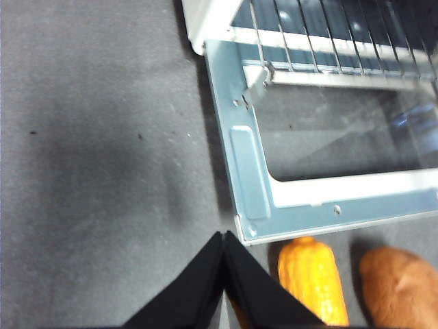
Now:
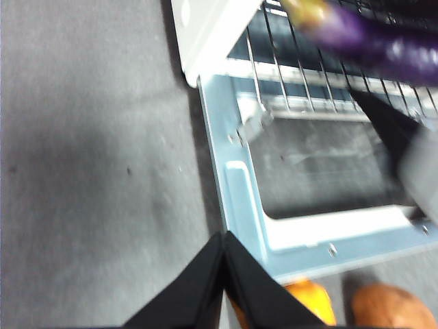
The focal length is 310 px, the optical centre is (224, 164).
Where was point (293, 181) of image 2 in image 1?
[302, 148]
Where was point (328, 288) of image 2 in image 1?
[335, 251]
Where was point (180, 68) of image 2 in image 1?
[187, 38]
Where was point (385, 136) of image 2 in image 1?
moved
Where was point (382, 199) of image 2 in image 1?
[395, 166]
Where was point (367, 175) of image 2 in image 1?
[379, 144]
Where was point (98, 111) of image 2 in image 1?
[110, 80]
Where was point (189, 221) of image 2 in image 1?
[198, 183]
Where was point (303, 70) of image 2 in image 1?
[309, 37]
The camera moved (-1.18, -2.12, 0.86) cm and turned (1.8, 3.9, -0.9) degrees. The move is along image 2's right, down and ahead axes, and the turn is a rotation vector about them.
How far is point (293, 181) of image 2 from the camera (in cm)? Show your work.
Match in image 1: (302, 148)
Lens distortion: small
Without the rotation = (302, 148) rotated by (-1.8, -3.9, 0.9) degrees = (280, 159)
Parallax in y = 159 - 181 = -22 px
Pixels from centre = 159 - 164 = -5 px
Depth = (focal length * move down - pixels from centre * move ahead) / parallax = (310 * (-2.12) - (-5) * 0.86) / (-22) = (-657.2 - (-4.3)) / (-22) = -652.9 / (-22) = 29.7 cm
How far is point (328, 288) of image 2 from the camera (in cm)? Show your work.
Match in image 1: (335, 251)
Lens distortion: small
Without the rotation = (335, 251) rotated by (-1.8, -3.9, 0.9) degrees = (311, 261)
Parallax in y = 261 - 288 = -27 px
Pixels from centre = 261 - 164 = 97 px
Depth = (focal length * move down - pixels from centre * move ahead) / parallax = (310 * (-2.12) - 97 * 0.86) / (-27) = (-657.2 - 83.42) / (-27) = -740.62 / (-27) = 27.4 cm
